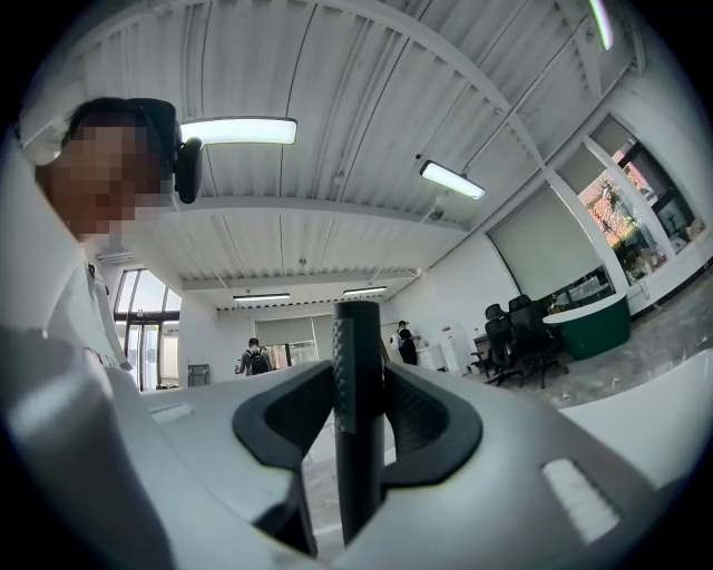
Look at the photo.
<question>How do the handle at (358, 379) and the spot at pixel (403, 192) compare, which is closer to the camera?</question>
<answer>The handle at (358, 379).</answer>
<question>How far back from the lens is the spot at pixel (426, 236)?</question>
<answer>309.5 centimeters.</answer>
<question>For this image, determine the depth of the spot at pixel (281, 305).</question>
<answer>450.4 centimeters.</answer>
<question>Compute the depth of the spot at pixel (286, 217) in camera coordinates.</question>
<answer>199.9 centimeters.</answer>
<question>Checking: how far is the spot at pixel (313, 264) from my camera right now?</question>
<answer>318.4 centimeters.</answer>
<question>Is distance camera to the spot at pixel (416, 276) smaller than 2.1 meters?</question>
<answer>No.</answer>
